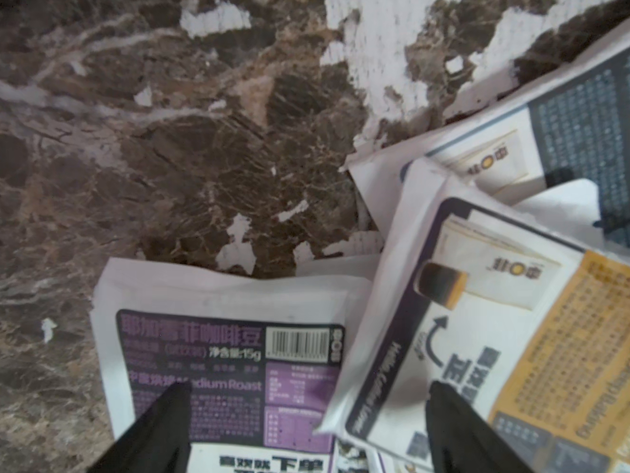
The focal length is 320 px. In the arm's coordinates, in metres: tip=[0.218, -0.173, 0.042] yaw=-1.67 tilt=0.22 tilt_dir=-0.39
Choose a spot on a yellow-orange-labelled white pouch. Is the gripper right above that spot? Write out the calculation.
Yellow-orange-labelled white pouch: at (613, 366)
Spot straight below the gripper: (305, 350)
Error right in the picture ≈ 0.095 m
Error up in the picture ≈ 0.006 m, ignoring height (the point only appears below the landing spot because of the viewpoint)
Picture right, in the arm's axes = (cos(yaw), sin(yaw)) = (cos(-1.67), sin(-1.67)) = (-0.099, -0.995)
Picture up, in the arm's axes = (-sin(yaw), cos(yaw)) = (0.995, -0.099)
Move = error right × picture right + error up × picture up = 0.095 × (-0.099, -0.995) + 0.006 × (0.995, -0.099) = (-0.003, -0.095) m
Target = tip + move = (0.218, -0.173) + (-0.003, -0.095) = (0.215, -0.268) m
Length of the move = √((-0.003)² + (-0.095)²) = 0.095 m
Lined up (within 0.02 m)? 0.095 ≥ 0.02, so no
